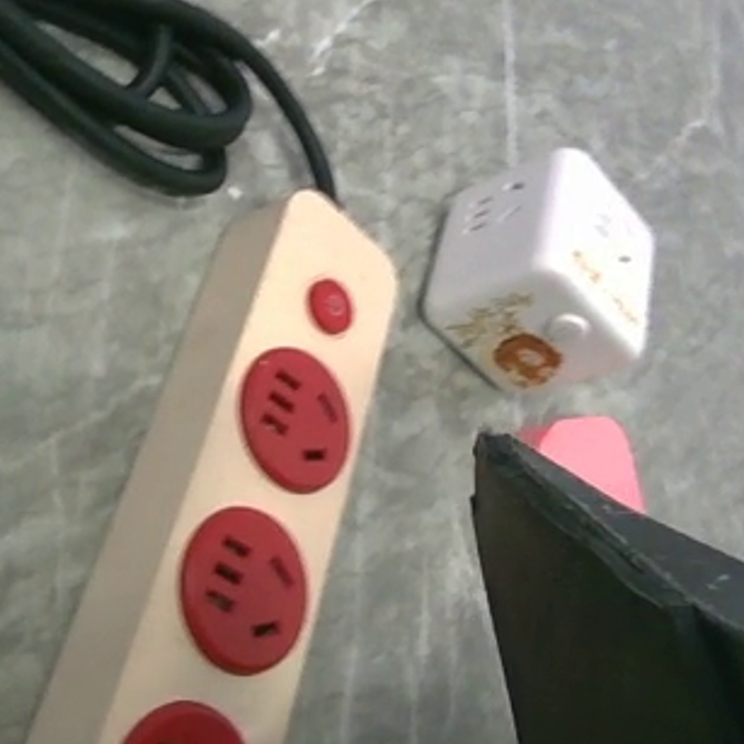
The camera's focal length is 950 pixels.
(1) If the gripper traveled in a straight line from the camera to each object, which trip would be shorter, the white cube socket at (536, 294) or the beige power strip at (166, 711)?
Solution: the beige power strip
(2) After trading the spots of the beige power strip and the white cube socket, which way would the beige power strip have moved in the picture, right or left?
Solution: right
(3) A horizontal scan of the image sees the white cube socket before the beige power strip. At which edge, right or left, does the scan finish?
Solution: left
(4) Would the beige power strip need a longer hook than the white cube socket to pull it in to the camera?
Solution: no
